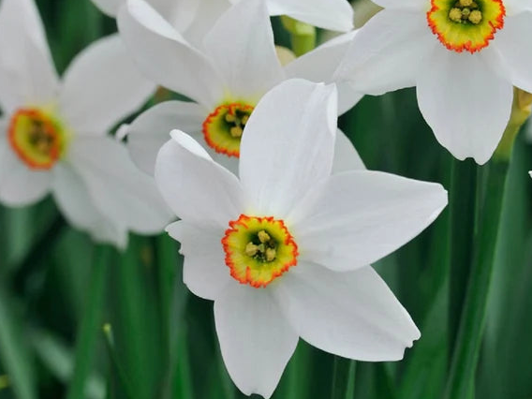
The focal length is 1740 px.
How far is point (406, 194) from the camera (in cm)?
31.4
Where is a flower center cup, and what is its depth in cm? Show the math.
Position in the image: (465, 15)
Endpoints: (427, 17), (504, 13)
Size in pixels = √((504 − 427)² + (17 − 13)²) = 77 px
Physical size ≈ 1.4 cm
Depth = focal length × physical size ÷ size in pixels = 1740 × 1.4 ÷ 77 = 31.6 cm
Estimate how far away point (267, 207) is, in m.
0.321
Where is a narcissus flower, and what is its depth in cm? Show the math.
Position in the image: (291, 240)
Endpoints: (249, 119), (342, 355)
Size in pixels = √((342 − 249)² + (355 − 119)²) = 254 px
Physical size ≈ 4.7 cm
Depth = focal length × physical size ÷ size in pixels = 1740 × 4.7 ÷ 254 = 32.2 cm
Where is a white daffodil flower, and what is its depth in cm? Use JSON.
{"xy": [466, 4], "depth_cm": 32.1}
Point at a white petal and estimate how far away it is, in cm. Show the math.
Position in the image: (362, 216)
Endpoints: (295, 237), (447, 194)
Size in pixels = √((447 − 295)² + (237 − 194)²) = 158 px
Physical size ≈ 2.9 cm
Depth = focal length × physical size ÷ size in pixels = 1740 × 2.9 ÷ 158 = 31.9 cm
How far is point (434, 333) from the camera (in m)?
0.402
